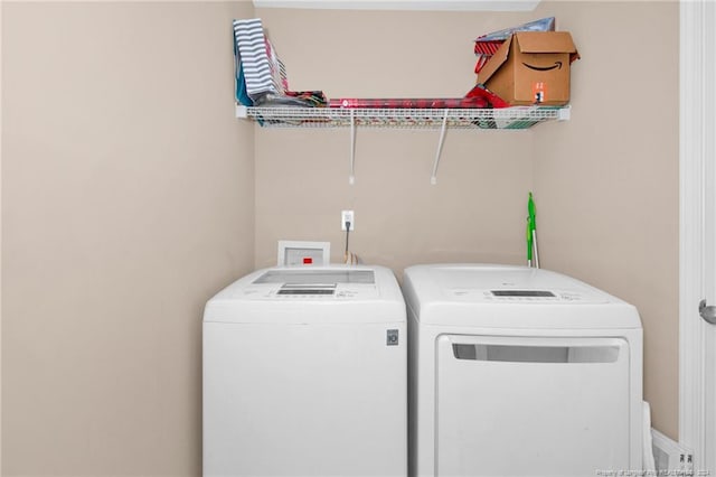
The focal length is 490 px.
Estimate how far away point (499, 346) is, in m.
1.528
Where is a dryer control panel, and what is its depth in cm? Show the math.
Location: (526, 296)
Endpoints: (450, 292), (604, 299)
Apparent size = √((604 − 450)² + (299 − 292)²) = 154 px
True size ≈ 49.5 cm
Distance = focal length × true size ÷ apparent size = 490 × 49.5 ÷ 154 = 157.5 cm
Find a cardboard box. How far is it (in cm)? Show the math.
Location: (531, 68)
Endpoints: (479, 82), (578, 54)
Apparent size = √((578 − 479)² + (82 − 54)²) = 103 px
True size ≈ 40.8 cm
Distance = focal length × true size ÷ apparent size = 490 × 40.8 ÷ 103 = 194.1 cm
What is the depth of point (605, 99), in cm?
179.7
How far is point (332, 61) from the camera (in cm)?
236.9
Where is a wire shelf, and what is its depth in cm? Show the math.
Location: (402, 117)
Endpoints: (236, 114), (567, 117)
Apparent size = √((567 − 236)² + (117 − 114)²) = 331 px
True size ≈ 143.3 cm
Distance = focal length × true size ÷ apparent size = 490 × 143.3 ÷ 331 = 212.1 cm
